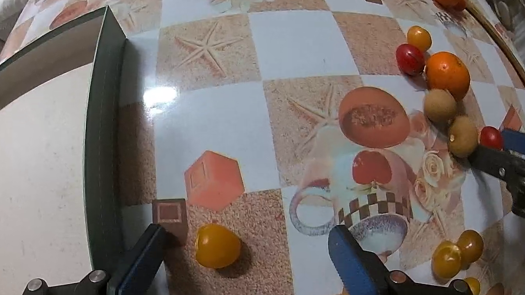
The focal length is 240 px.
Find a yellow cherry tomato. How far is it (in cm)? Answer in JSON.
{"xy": [217, 245], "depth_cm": 10.2}
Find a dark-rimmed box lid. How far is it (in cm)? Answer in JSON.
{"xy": [102, 137], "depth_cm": 11.1}
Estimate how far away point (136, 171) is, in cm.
12.7
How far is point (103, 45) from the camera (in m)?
0.113
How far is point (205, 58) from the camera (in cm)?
14.3
